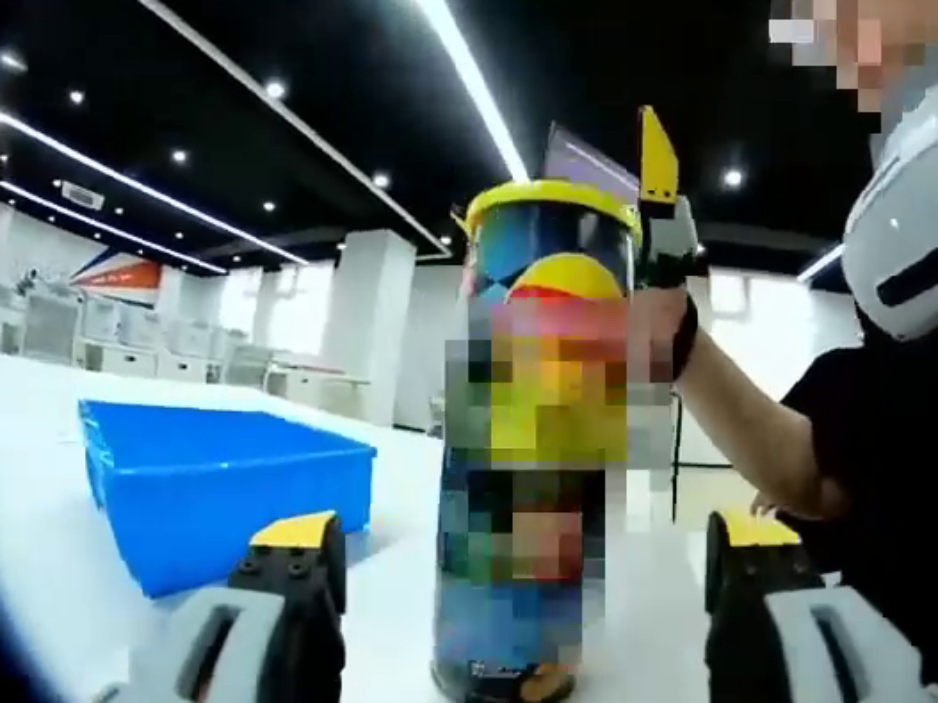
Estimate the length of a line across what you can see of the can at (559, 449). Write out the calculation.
True span ≈ 5.7 cm
Edges: (446, 442), (623, 454)
Span in pixels = √((623 - 446)² + (454 - 442)²) = 177 px
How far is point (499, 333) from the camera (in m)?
0.12
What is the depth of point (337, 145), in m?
2.84
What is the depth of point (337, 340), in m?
4.33
